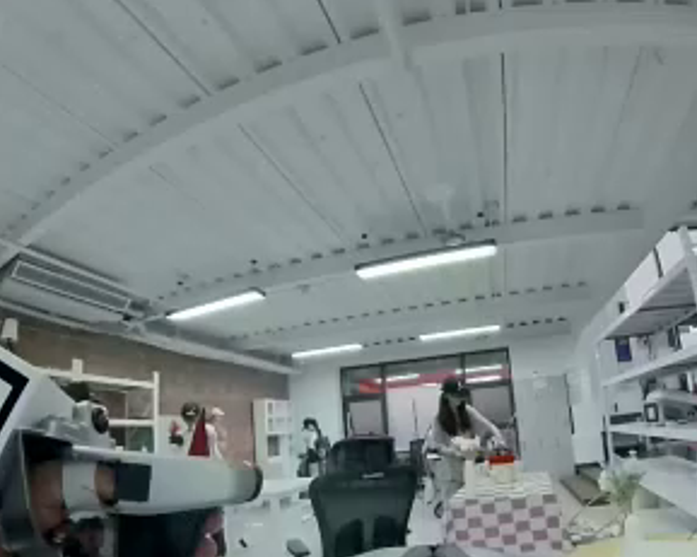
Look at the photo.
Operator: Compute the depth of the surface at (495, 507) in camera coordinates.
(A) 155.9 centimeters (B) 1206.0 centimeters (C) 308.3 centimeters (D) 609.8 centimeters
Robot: (A) 155.9 centimeters
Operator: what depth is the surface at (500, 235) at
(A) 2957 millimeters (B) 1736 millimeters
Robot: (A) 2957 millimeters
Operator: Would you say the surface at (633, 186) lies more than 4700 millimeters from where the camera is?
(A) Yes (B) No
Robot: (B) No
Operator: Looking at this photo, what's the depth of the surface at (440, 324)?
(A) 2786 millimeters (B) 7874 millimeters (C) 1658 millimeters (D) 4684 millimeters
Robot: (D) 4684 millimeters
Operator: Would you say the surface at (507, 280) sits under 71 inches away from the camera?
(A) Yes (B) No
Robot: (B) No
